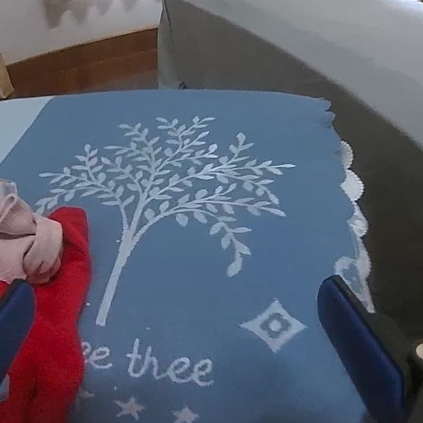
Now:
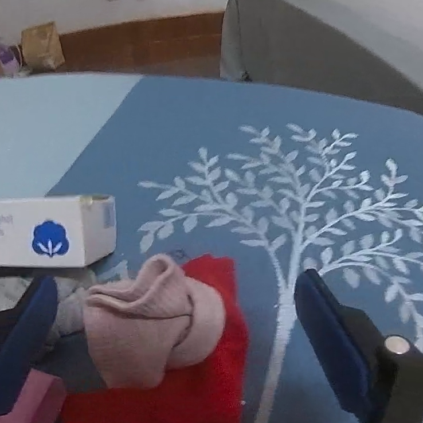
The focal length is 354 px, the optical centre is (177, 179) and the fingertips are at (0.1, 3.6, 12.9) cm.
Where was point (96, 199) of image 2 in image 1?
out of view
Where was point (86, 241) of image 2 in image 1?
out of view
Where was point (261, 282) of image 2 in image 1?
[111, 228]
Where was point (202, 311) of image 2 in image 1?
[42, 231]
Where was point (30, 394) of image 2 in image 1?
out of view
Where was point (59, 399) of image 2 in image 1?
out of view
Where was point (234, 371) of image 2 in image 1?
[78, 280]
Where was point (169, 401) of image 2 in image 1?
[35, 302]
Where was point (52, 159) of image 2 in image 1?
out of view
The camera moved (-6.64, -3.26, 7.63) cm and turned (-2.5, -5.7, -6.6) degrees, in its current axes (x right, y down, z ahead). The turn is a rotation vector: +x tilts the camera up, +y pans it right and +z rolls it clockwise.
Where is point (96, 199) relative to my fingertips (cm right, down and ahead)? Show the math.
Match in image 1: out of view, so can't triangulate
Depth by eye ≈ 16.2 cm
Right of the camera = (x - centre x) * depth / focal length = (96 - 177) * 16.2 / 354 = -3.7 cm
Down from the camera = (y - centre y) * depth / focal length = (199 - 179) * 16.2 / 354 = 0.9 cm
From the fingertips = (right, down, depth) - fingertips = (-3.7, 0.9, 16.2) - (0.1, 3.6, 12.9) = (-3.8, -2.7, 3.3) cm
Between the fingers? no
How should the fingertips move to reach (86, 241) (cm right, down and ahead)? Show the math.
Match in image 1: out of view, so can't triangulate
Depth by eye ≈ 14.5 cm
Right of the camera ≈ -3.9 cm
Down from the camera ≈ 2.6 cm
From the fingertips = (right, down, depth) - fingertips = (-3.9, 2.6, 14.5) - (0.1, 3.6, 12.9) = (-4.0, -1.0, 1.6) cm
Between the fingers? no
